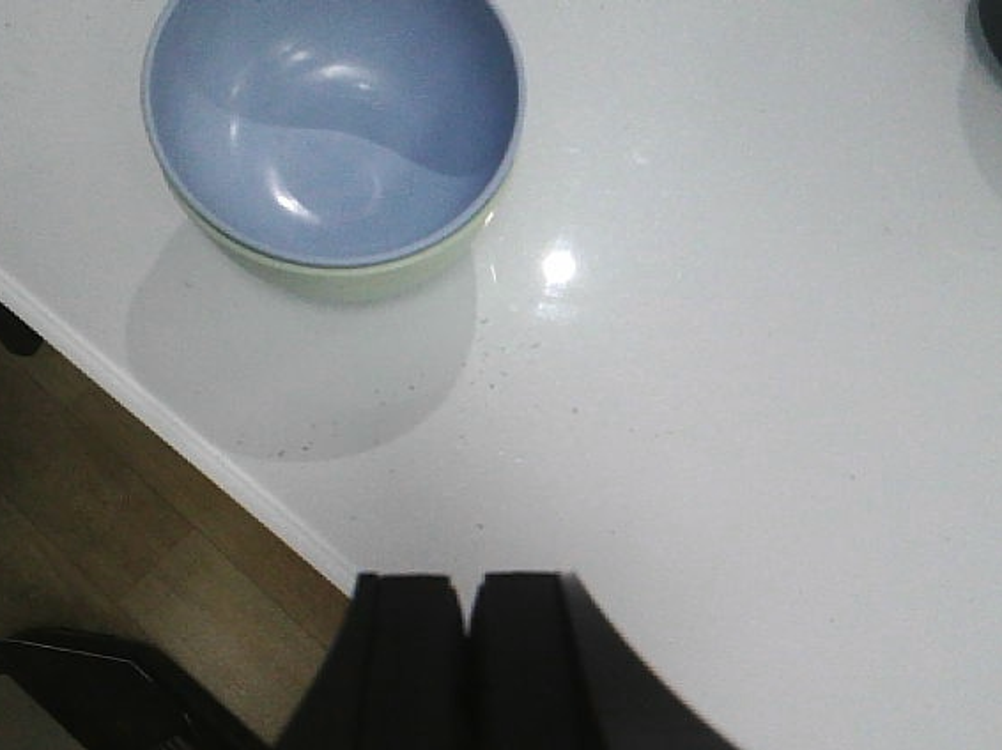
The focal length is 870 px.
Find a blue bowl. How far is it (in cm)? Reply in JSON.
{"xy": [333, 133], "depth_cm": 36.8}
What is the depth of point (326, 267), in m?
0.302
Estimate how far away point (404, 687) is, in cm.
8.7
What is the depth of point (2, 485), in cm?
121.3
